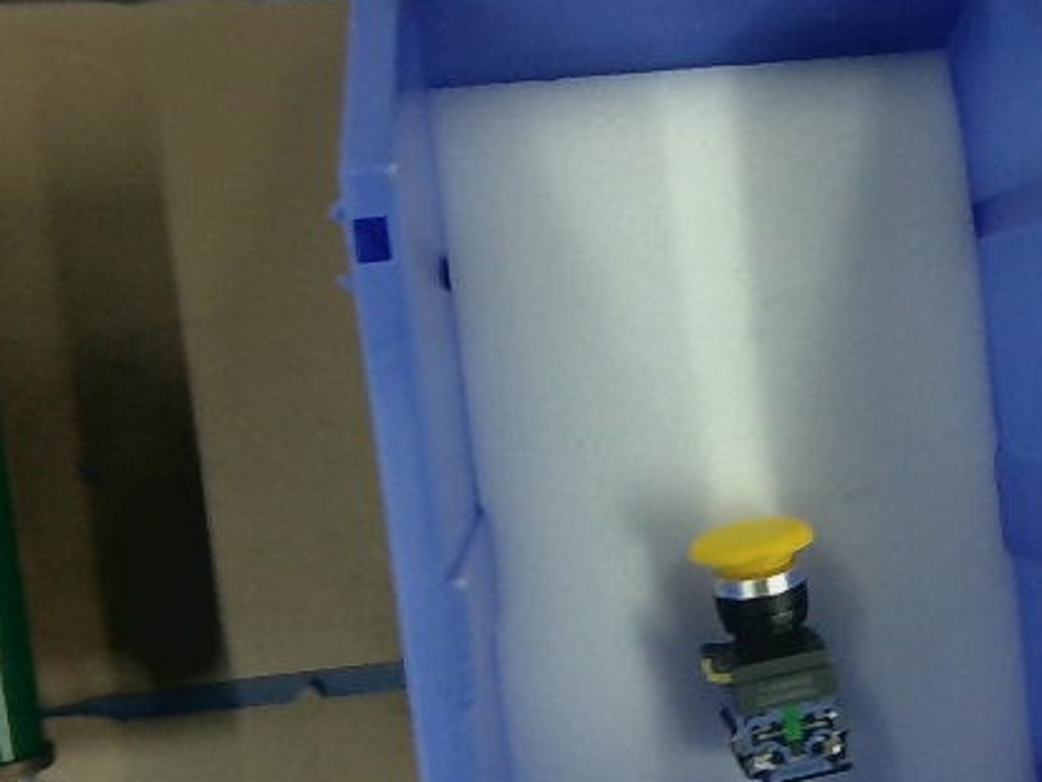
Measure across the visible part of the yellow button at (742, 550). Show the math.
Physical size ~ 3.8 cm
Edge pixels: (692, 559), (814, 539)
Size in pixels = sqrt((814 - 692)**2 + (559 - 539)**2) = 124 px
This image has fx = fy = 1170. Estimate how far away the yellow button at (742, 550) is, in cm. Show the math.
Distance = focal length * physical size / size in pixels = 1170 * 3.8 / 124 = 35.9 cm
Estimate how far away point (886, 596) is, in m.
0.393
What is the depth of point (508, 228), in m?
0.378
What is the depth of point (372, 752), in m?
0.408
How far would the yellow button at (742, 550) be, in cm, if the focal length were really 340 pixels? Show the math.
Distance = focal length * physical size / size in pixels = 340 * 3.8 / 124 = 10.4 cm
